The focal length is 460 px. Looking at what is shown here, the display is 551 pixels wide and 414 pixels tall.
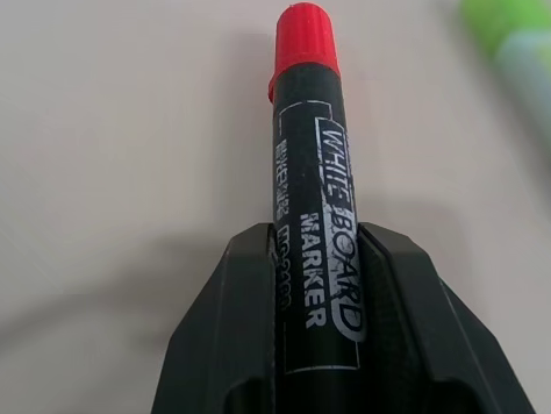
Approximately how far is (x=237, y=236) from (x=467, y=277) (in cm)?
5.9

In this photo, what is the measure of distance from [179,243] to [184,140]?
3.2cm

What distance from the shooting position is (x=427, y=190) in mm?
124

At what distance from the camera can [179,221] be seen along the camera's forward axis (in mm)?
114

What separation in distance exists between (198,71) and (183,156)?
0.109 feet

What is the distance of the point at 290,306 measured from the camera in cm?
8.3

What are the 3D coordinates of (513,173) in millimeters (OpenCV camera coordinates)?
(68, -10, 129)

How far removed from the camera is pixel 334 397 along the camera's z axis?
0.073 m

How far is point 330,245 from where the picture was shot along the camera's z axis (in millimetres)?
87

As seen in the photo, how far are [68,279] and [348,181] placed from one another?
0.066 metres

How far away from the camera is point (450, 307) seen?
0.067 m

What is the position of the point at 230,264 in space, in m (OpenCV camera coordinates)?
(-0.007, 0.010, 0.077)

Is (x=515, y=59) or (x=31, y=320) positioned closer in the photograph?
(x=31, y=320)

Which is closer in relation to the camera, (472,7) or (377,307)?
(377,307)

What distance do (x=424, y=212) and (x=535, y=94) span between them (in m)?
0.060

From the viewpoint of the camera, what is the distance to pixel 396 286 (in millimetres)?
70

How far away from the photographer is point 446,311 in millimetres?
66

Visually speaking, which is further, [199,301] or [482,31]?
[482,31]

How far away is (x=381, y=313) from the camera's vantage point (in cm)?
7.3

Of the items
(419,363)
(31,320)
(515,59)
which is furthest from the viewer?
(515,59)

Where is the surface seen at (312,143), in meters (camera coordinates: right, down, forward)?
(0.008, -0.015, 0.105)

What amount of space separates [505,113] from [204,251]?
0.105 meters

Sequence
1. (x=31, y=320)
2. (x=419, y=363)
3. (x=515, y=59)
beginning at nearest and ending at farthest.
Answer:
(x=419, y=363) → (x=31, y=320) → (x=515, y=59)
